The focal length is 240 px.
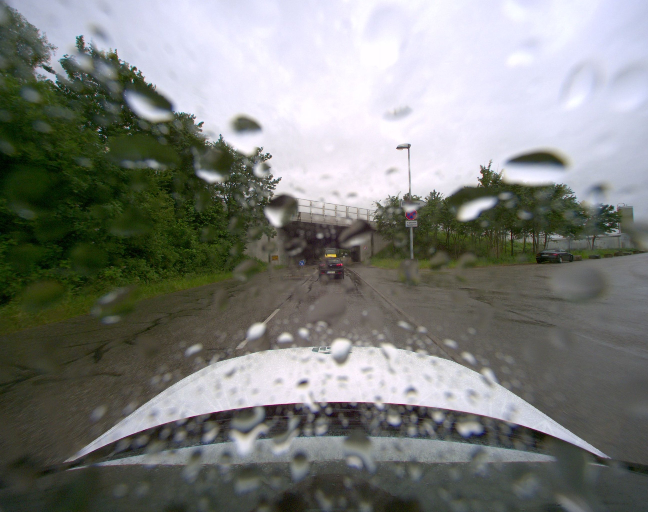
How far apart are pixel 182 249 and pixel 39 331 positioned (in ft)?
31.1

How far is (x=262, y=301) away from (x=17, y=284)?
626 cm

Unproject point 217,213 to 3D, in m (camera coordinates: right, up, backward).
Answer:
(-9.57, 3.48, -20.97)

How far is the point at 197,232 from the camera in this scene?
713 inches

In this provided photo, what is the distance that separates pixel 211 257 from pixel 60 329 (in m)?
12.0

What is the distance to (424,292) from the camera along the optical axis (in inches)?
370

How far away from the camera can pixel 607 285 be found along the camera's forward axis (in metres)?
9.75

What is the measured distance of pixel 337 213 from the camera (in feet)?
142

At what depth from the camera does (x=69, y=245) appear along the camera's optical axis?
8.24m

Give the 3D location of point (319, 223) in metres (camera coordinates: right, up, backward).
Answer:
(-1.63, 5.33, -41.99)

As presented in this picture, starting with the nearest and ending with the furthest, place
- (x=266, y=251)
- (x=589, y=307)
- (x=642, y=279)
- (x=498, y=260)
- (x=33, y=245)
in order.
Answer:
(x=589, y=307) < (x=33, y=245) < (x=642, y=279) < (x=498, y=260) < (x=266, y=251)

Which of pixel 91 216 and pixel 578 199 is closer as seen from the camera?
pixel 91 216

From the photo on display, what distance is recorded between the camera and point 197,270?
52.1 feet

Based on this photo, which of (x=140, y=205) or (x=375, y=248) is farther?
(x=375, y=248)

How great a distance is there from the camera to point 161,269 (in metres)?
12.4

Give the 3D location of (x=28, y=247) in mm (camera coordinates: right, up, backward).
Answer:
(-9841, 240, -7960)

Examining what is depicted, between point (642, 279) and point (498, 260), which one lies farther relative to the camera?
point (498, 260)

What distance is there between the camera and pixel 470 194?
967 inches

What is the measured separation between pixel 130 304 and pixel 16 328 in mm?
2996

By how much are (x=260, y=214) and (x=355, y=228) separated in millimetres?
22460

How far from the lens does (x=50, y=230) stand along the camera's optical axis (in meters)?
7.78

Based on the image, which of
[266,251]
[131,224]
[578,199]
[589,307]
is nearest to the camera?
[589,307]

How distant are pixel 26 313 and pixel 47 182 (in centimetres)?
518
